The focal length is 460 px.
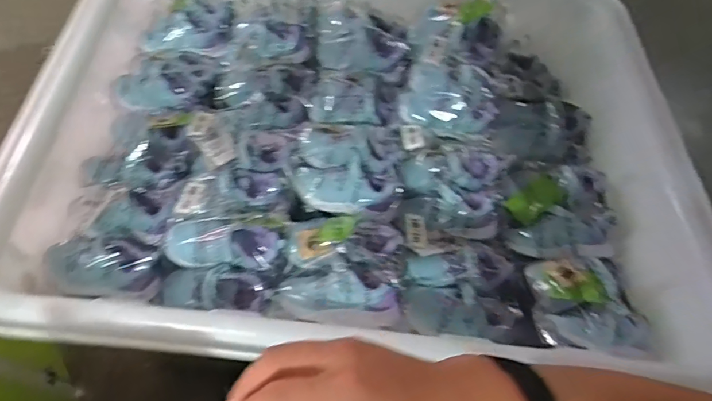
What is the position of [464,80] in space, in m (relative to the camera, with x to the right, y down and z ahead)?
(0.183, -0.208, 0.812)

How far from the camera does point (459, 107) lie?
0.774 m

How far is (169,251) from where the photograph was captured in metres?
0.625

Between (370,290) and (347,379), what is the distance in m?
0.314

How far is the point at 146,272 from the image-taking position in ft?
1.991

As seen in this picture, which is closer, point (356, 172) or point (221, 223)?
point (221, 223)

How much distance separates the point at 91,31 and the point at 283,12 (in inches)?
13.26

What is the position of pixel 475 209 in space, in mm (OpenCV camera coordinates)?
(177, 13, 723)

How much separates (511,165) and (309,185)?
0.344 meters

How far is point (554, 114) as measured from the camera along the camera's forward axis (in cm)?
86.6

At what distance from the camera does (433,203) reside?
0.737 m

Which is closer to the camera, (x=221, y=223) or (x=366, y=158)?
(x=221, y=223)

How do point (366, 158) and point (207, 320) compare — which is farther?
point (366, 158)

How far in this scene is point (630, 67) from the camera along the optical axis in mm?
808

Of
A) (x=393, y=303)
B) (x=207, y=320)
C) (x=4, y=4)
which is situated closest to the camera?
(x=207, y=320)

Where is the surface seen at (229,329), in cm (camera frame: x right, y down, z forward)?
(-14.6, 14.7, 51.6)

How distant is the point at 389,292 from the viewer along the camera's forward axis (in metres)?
0.606

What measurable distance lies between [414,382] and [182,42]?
763mm

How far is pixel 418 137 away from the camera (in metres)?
0.750

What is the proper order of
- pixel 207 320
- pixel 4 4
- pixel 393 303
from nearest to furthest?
pixel 207 320 < pixel 393 303 < pixel 4 4

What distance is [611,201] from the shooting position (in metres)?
0.802

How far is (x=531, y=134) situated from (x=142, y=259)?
0.678 metres

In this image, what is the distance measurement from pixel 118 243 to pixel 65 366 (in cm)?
63.7
